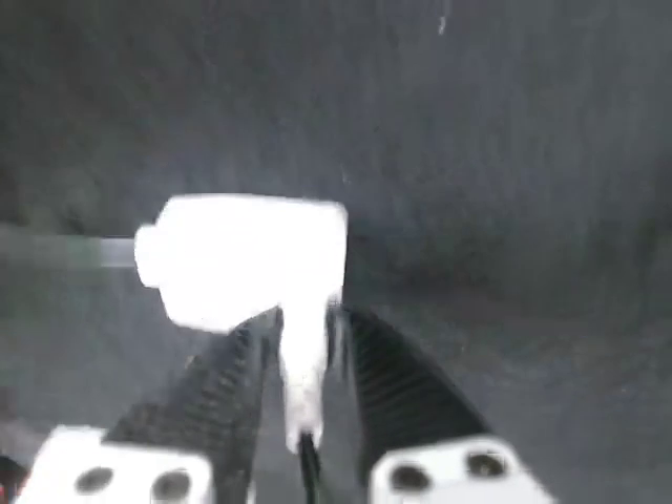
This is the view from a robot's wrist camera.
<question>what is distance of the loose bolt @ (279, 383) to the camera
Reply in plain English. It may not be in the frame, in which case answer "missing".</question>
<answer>missing</answer>
